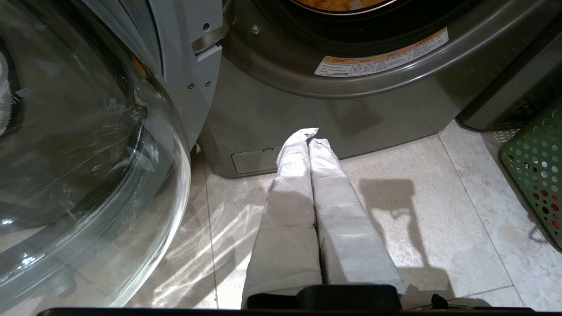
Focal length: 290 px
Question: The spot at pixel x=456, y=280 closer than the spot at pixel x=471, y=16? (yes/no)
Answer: no

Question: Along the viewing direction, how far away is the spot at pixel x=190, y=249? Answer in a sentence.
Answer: As far as I can tell, the spot at pixel x=190, y=249 is 0.670 metres from the camera.

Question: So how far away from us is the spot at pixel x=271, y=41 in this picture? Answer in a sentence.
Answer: Measured from the camera, the spot at pixel x=271, y=41 is 0.402 metres away.

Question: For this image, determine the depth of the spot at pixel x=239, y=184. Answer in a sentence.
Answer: In camera coordinates, the spot at pixel x=239, y=184 has a depth of 0.739 metres.

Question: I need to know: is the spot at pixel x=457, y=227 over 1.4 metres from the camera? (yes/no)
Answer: no

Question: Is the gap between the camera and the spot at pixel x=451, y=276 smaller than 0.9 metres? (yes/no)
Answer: yes

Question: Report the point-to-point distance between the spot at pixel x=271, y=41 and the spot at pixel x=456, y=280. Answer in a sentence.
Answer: The direct distance between the spot at pixel x=271, y=41 and the spot at pixel x=456, y=280 works out to 0.648 metres.

